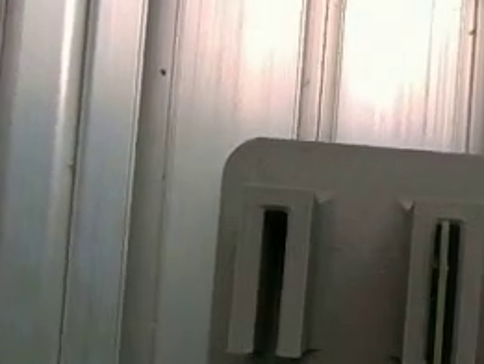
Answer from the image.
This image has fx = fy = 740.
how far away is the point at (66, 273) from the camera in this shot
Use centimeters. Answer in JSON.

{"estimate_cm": 19.0}

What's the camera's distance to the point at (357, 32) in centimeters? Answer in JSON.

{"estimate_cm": 18.7}

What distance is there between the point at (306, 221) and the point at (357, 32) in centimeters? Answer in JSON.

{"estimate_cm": 5.9}

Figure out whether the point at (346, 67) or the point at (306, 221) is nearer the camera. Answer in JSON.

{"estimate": "point at (306, 221)"}

